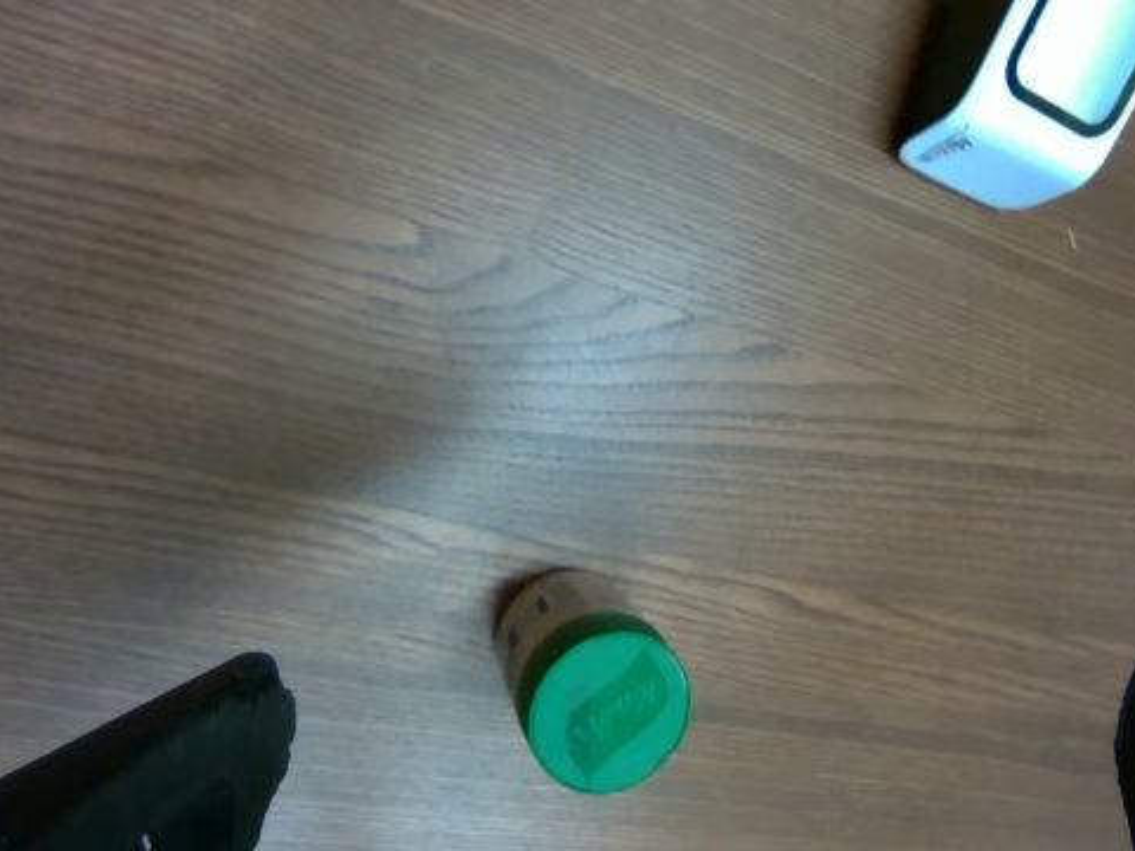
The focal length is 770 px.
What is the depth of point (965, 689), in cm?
46.5
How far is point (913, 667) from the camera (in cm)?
45.0
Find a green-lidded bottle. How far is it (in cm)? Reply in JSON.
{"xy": [599, 686], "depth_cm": 28.9}
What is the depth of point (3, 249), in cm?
28.2
